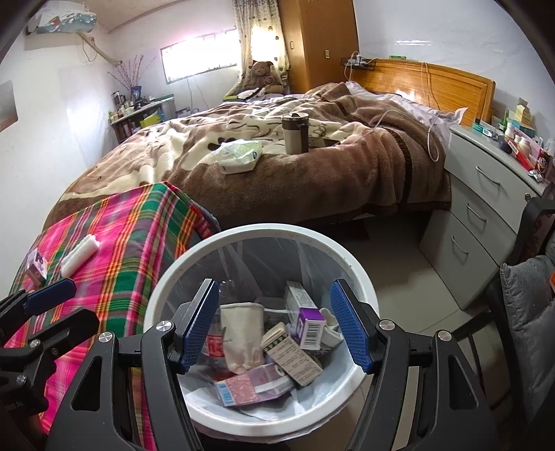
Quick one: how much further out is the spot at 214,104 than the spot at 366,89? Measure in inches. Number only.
36.5

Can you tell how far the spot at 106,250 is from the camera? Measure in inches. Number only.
11.2

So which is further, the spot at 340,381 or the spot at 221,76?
spot at 221,76

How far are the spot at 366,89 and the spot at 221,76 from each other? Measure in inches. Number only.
67.5

